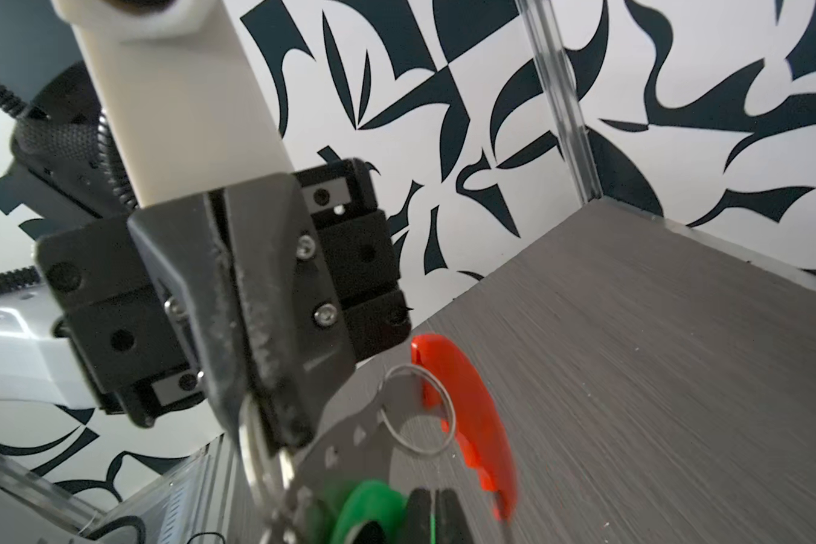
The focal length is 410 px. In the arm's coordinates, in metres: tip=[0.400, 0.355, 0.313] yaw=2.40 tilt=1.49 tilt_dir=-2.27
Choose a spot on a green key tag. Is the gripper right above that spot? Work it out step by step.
Green key tag: pixel (366, 515)
Where the gripper would land: (440, 507)
Offset right in the image ≈ -0.013 m
Offset up in the image ≈ -0.004 m
Image right, in the arm's axes = (cos(yaw), sin(yaw)) = (cos(2.40), sin(2.40)) = (-0.737, 0.675)
Image up, in the arm's axes = (-sin(yaw), cos(yaw)) = (-0.675, -0.737)
Move = offset right × image right + offset up × image up = -0.013 × (-0.737, 0.675) + (-0.004) × (-0.675, -0.737) = (0.012, -0.006) m
Target = tip + move = (0.400, 0.355) + (0.012, -0.006) = (0.412, 0.349) m
Distance to move = √(0.012² + (-0.006)²) = 0.013 m
Lined up (within 0.02 m)? 0.013 < 0.02, so yes
